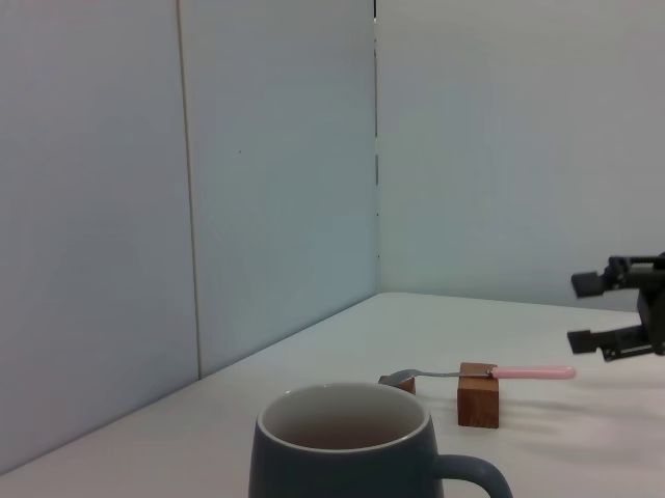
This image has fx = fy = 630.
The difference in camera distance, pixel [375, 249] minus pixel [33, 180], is 50 cm.
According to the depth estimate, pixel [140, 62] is 52 cm from the camera.
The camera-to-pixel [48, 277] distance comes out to 46 cm.
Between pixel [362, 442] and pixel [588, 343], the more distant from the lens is pixel [588, 343].
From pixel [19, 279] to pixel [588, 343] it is 42 cm.
